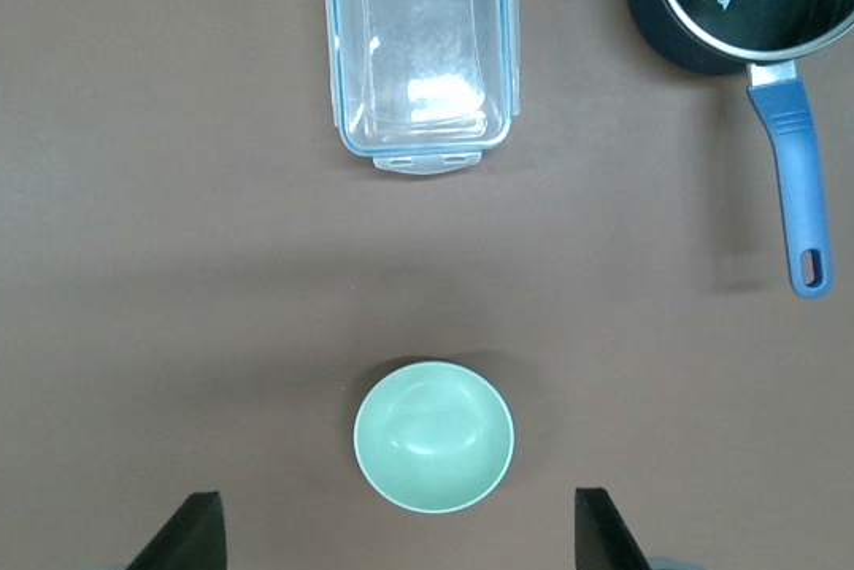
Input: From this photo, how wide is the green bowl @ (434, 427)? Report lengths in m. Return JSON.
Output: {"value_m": 0.138}
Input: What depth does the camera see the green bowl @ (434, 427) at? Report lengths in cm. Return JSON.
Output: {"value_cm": 56.6}
